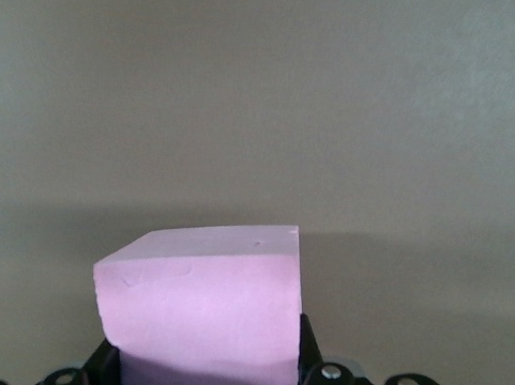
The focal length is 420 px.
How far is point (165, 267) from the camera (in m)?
0.12
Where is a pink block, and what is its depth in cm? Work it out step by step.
Position in the image: (199, 304)
Endpoints: (104, 330), (299, 330)
Size in pixels = 299 - 104 = 195 px
Actual size ≈ 5.8 cm
Distance = focal length · actual size / size in pixels = 420 · 5.8 / 195 = 12.5 cm
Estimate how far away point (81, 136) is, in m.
0.27
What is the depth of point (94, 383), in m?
0.12
